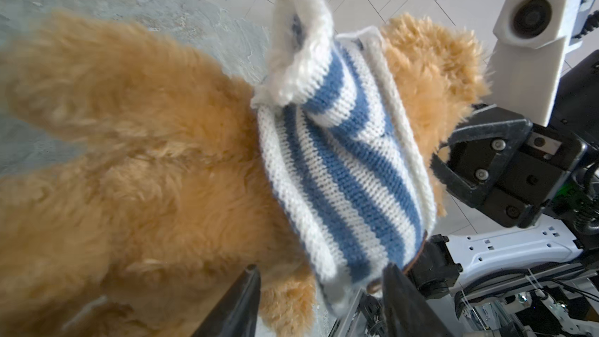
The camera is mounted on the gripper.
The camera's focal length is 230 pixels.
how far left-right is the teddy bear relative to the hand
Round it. 0.07 m left.
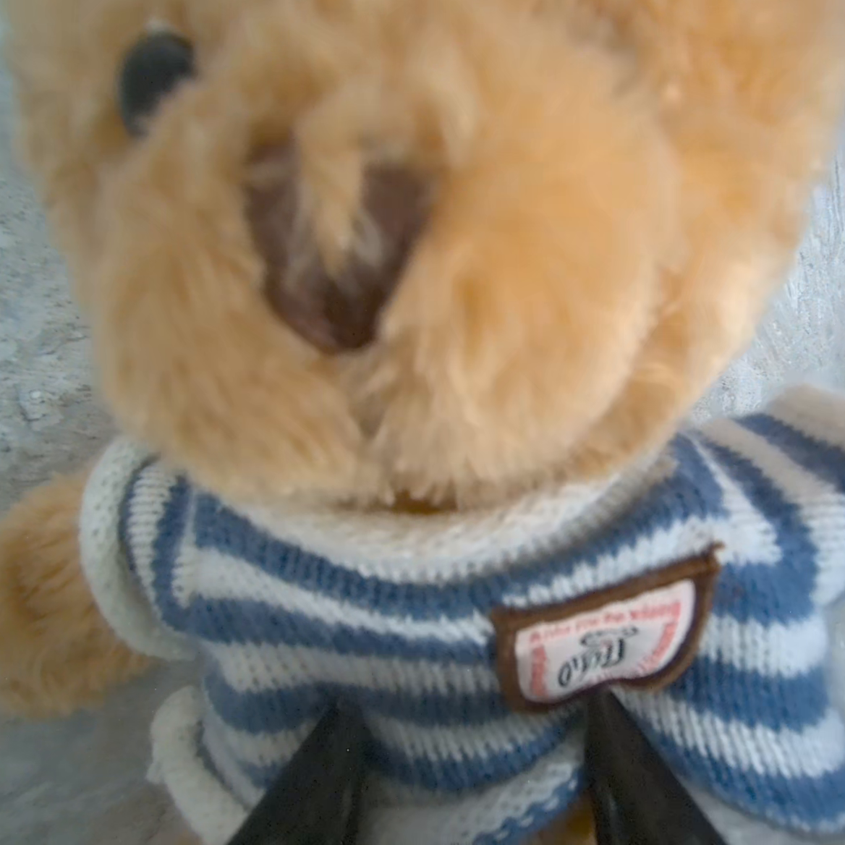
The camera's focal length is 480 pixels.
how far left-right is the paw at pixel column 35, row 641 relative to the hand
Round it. 0.10 m left.
